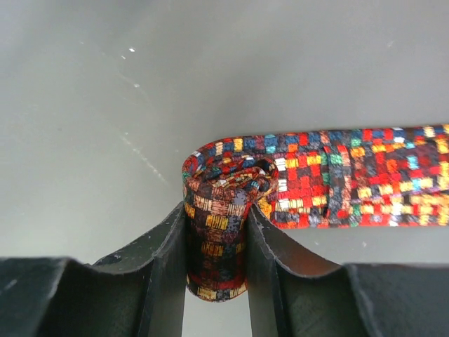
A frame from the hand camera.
Prompt: am i left of the plaid roll
Answer yes or no.
Response: Yes.

Prompt: Along the viewing direction, how far away is the plaid roll?
Response: 17.3 centimetres.

